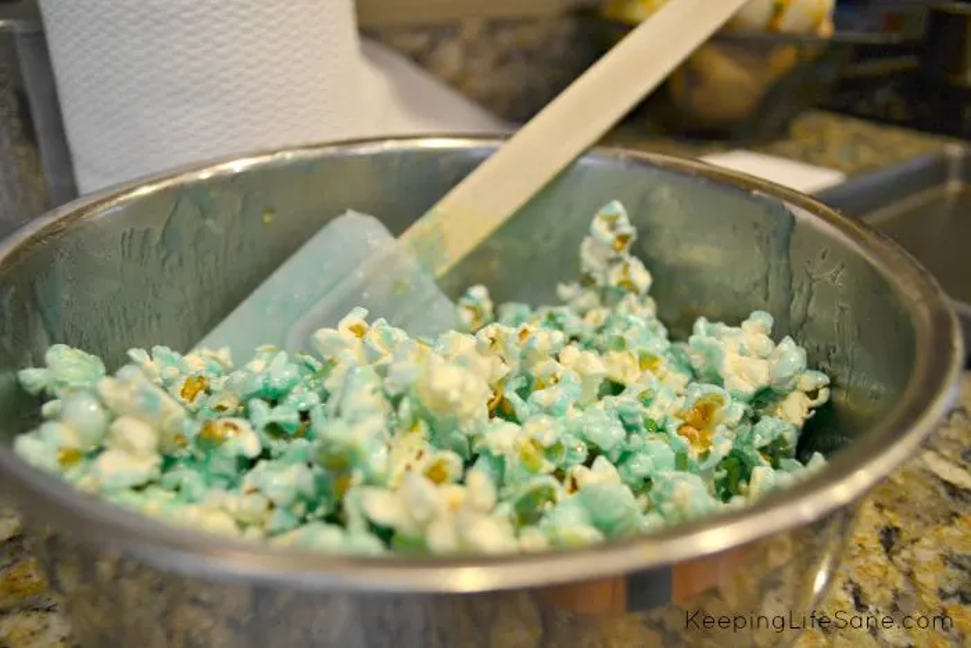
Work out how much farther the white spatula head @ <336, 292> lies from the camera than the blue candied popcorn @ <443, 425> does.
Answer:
8.8 cm.
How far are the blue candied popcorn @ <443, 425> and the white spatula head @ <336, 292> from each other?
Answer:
9.9 cm.
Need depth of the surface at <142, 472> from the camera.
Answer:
31.5 cm.
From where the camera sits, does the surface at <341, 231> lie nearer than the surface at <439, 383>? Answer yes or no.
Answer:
No.
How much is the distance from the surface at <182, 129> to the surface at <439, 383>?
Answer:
16.7 cm.
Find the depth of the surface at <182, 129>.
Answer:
44.6 cm.
